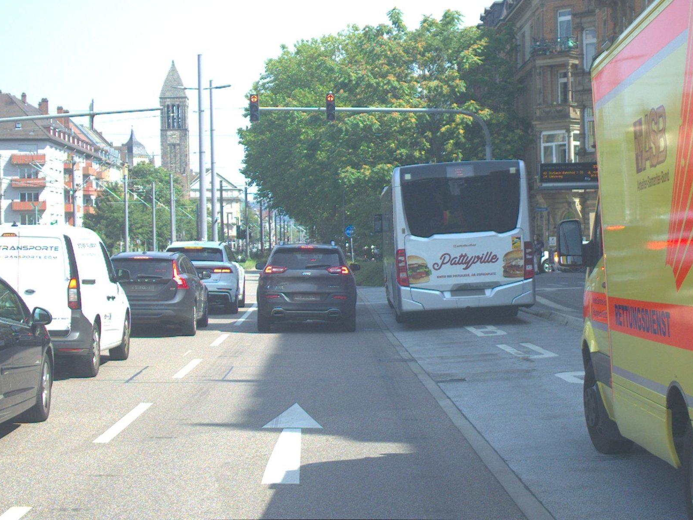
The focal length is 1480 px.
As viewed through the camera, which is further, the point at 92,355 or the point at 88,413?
the point at 92,355

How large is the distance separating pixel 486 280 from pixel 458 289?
0.54 meters

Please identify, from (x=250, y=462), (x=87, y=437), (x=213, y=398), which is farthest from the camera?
(x=213, y=398)

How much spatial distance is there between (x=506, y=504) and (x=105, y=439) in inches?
163

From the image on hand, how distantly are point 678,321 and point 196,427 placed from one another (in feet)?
20.9

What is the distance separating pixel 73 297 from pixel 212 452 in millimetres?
6342

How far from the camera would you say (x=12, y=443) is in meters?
11.6

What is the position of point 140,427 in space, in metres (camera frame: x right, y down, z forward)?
(-1.74, 1.41, 12.56)

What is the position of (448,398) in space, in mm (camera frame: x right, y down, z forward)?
(1049, 1410, 15309)

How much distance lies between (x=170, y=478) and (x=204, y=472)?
0.32m

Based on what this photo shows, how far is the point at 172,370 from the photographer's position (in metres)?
18.6

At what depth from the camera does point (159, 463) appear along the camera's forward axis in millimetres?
10570

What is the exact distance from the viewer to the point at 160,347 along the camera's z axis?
74.6 ft

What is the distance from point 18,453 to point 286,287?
52.2ft

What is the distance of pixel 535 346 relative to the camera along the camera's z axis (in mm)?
21641

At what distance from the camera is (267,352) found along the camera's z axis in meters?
22.2

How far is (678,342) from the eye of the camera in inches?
285

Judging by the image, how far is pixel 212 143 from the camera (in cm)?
6539

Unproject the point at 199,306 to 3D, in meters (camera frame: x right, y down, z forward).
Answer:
(-2.53, 0.78, 25.46)

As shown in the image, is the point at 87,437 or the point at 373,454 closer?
the point at 373,454

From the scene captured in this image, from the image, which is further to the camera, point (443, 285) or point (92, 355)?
point (443, 285)

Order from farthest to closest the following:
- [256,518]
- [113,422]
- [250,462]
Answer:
[113,422]
[250,462]
[256,518]

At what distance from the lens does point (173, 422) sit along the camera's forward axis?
42.7 feet
